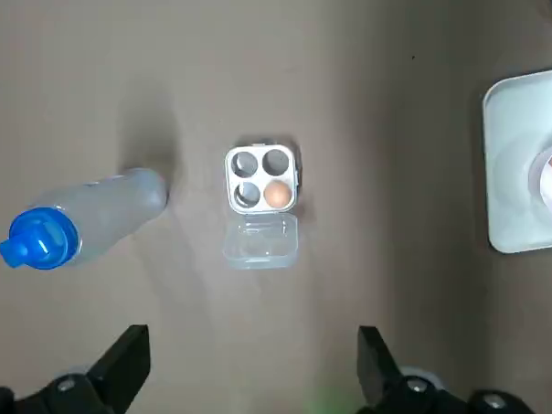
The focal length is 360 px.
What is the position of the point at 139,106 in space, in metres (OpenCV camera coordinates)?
(-0.212, -0.156, 0.551)

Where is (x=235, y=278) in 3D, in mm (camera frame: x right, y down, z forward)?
(-70, 123, 606)

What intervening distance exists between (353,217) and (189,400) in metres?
0.466

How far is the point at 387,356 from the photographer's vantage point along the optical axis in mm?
113

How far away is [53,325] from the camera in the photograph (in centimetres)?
64.3

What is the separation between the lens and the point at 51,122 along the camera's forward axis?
0.563m

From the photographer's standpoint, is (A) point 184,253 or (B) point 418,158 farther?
(A) point 184,253

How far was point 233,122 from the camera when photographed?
55.0 cm

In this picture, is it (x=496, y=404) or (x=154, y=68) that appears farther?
(x=154, y=68)

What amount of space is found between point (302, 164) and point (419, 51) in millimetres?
233

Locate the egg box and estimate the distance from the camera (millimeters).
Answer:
(261, 181), 540 millimeters

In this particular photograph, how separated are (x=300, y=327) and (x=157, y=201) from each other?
32.4cm

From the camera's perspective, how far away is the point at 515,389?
0.623 m

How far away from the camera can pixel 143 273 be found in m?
0.612

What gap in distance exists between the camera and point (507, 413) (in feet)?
0.273

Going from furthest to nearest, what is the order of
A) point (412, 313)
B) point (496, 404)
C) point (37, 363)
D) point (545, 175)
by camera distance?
1. point (37, 363)
2. point (412, 313)
3. point (545, 175)
4. point (496, 404)

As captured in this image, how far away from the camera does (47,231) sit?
0.342 metres

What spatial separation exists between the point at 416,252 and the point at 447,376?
0.246 metres
